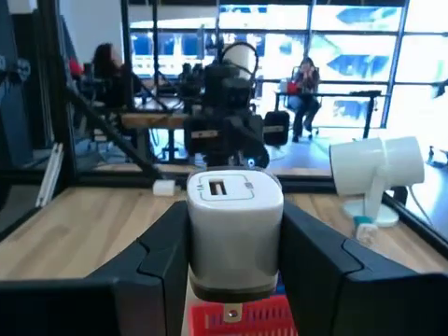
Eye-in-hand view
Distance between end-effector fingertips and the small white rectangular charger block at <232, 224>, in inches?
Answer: about 0.8 in
